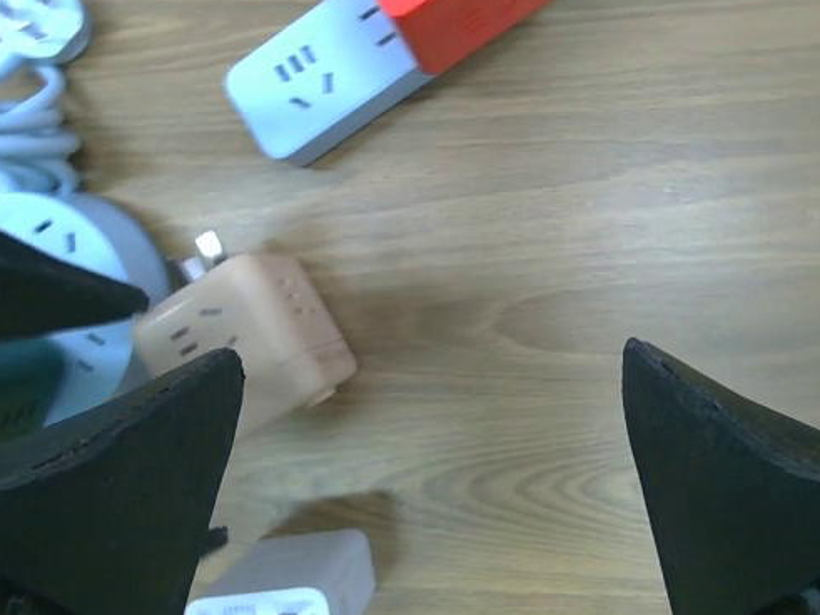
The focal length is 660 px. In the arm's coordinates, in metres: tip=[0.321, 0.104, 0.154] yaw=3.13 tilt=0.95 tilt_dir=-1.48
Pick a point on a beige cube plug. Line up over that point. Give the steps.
Beige cube plug: at (254, 304)
Spot straight below the gripper: (484, 345)
Error right in the image ≈ -0.074 m
Error up in the image ≈ 0.016 m
Image right, in the arm's axes = (cos(yaw), sin(yaw)) = (cos(3.13), sin(3.13)) = (-1.000, 0.012)
Image up, in the arm's axes = (-sin(yaw), cos(yaw)) = (-0.012, -1.000)
Move = error right · image right + error up · image up = -0.074 · (-1.000, 0.012) + 0.016 · (-0.012, -1.000) = (0.074, -0.017) m
Target = tip + move = (0.321, 0.104) + (0.074, -0.017) = (0.395, 0.087) m
Length of the move = √(0.074² + (-0.017)²) = 0.076 m
Lined up before the move (within 0.02 m)? 0.076 ≥ 0.02, so no
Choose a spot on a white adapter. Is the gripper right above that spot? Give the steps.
White adapter: at (284, 614)
Spot straight below the gripper: (484, 345)
Error right in the image ≈ -0.067 m
Error up in the image ≈ -0.092 m
Image right, in the arm's axes = (cos(yaw), sin(yaw)) = (cos(3.13), sin(3.13)) = (-1.000, 0.012)
Image up, in the arm's axes = (-sin(yaw), cos(yaw)) = (-0.012, -1.000)
Move = error right · image right + error up · image up = -0.067 · (-1.000, 0.012) + (-0.092) · (-0.012, -1.000) = (0.068, 0.091) m
Target = tip + move = (0.321, 0.104) + (0.068, 0.091) = (0.389, 0.195) m
Length of the move = √(0.068² + 0.091²) = 0.114 m
Lined up (within 0.02 m)? 0.114 ≥ 0.02, so no
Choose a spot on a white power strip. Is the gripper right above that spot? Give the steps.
White power strip: at (339, 67)
Spot straight below the gripper: (484, 345)
Error right in the image ≈ -0.052 m
Error up in the image ≈ 0.109 m
Image right, in the arm's axes = (cos(yaw), sin(yaw)) = (cos(3.13), sin(3.13)) = (-1.000, 0.012)
Image up, in the arm's axes = (-sin(yaw), cos(yaw)) = (-0.012, -1.000)
Move = error right · image right + error up · image up = -0.052 · (-1.000, 0.012) + 0.109 · (-0.012, -1.000) = (0.051, -0.110) m
Target = tip + move = (0.321, 0.104) + (0.051, -0.110) = (0.372, -0.006) m
Length of the move = √(0.051² + (-0.110)²) = 0.121 m
Lined up (within 0.02 m)? 0.121 ≥ 0.02, so no
